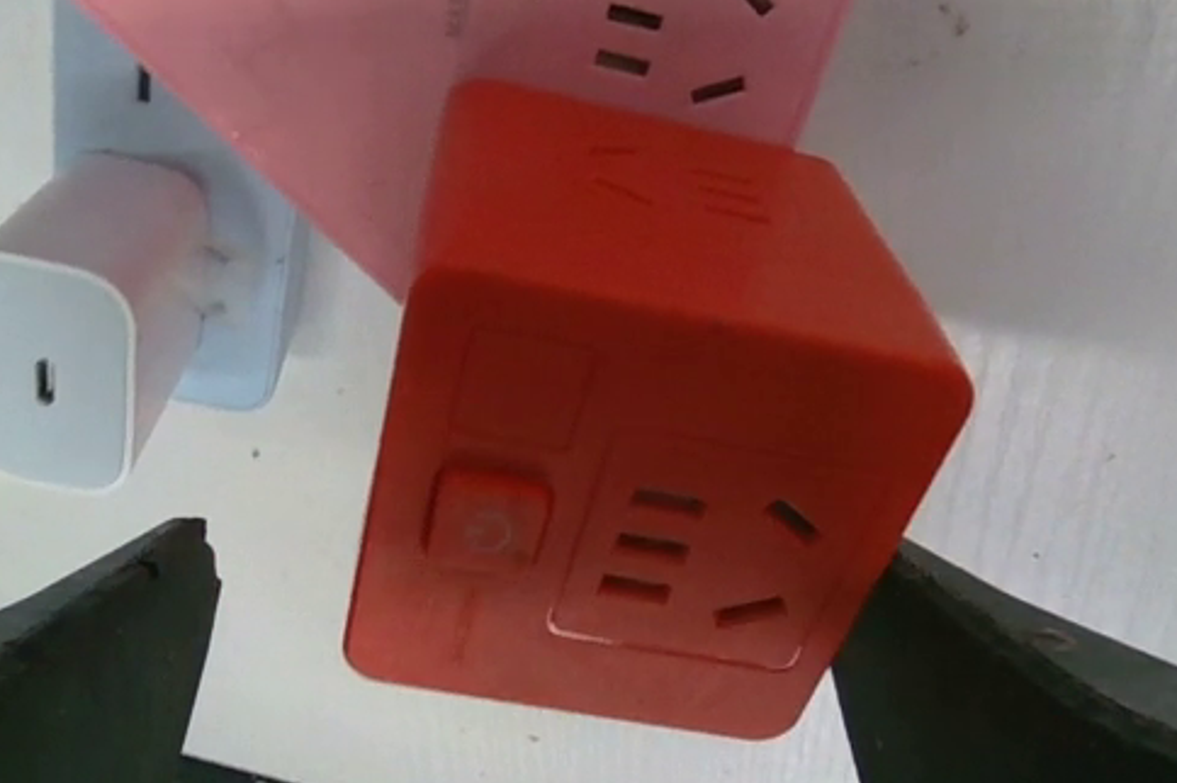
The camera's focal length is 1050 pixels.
After turning the image a quarter turn clockwise, would the red cube located at <660, 441> sit below or above the charger?
[a] above
[b] below
-> [b]
To crop this photo so the charger stays in but the red cube located at <660, 441> is cut off, which side should I trim from, left or right?
[a] left
[b] right
-> [b]
